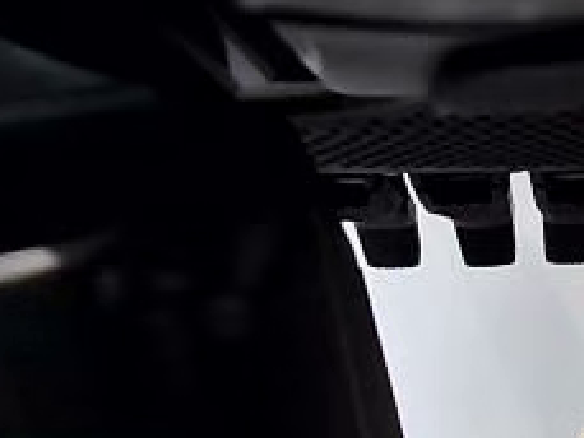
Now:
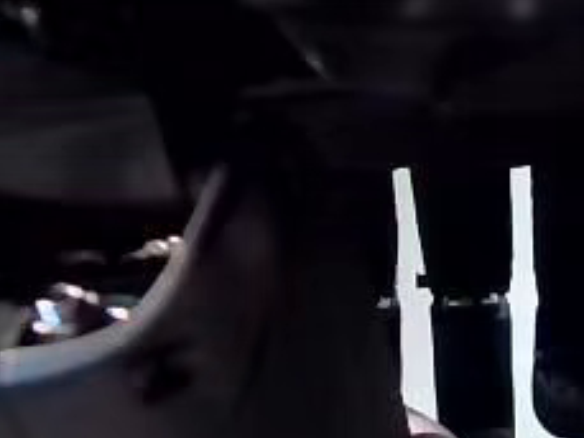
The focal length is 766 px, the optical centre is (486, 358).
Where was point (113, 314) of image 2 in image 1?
moved
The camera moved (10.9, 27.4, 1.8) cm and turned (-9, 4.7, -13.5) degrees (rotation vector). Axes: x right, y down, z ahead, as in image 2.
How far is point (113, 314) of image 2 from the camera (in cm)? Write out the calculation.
Same point in image 1: it moved, so can't triangulate
Depth ≈ 4.9 cm
